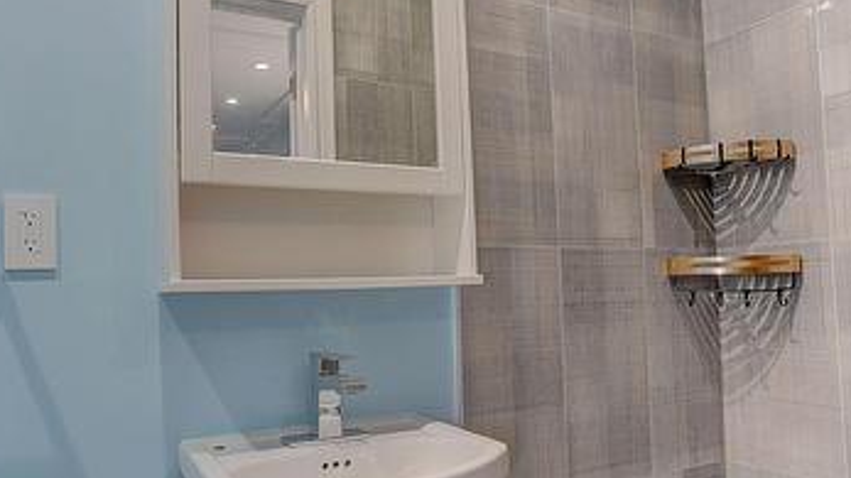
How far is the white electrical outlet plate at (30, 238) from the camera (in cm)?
91.7
